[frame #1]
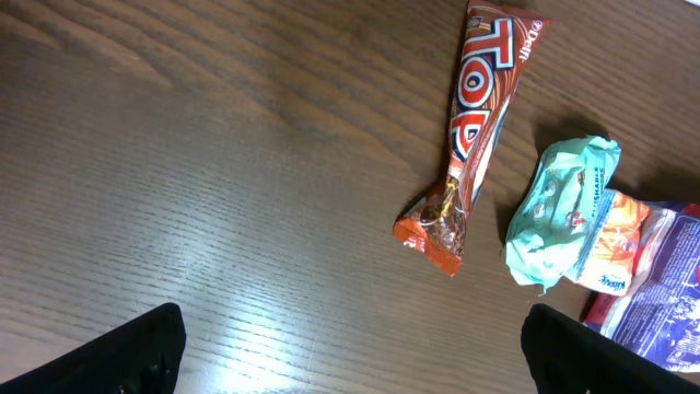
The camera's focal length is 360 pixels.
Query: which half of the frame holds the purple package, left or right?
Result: right
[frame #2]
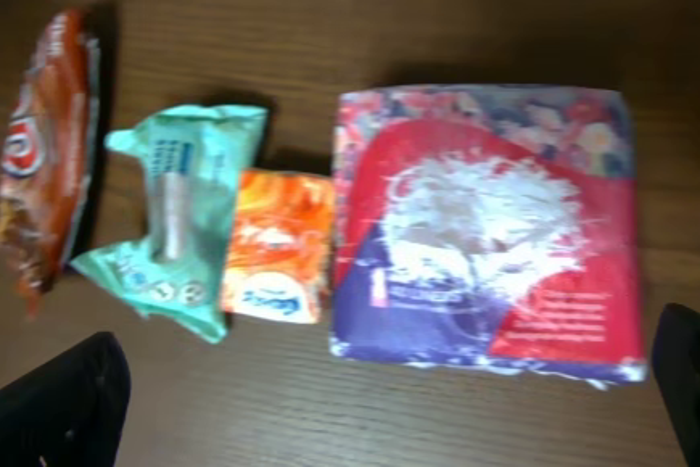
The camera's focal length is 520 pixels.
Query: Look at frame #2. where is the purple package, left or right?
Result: right
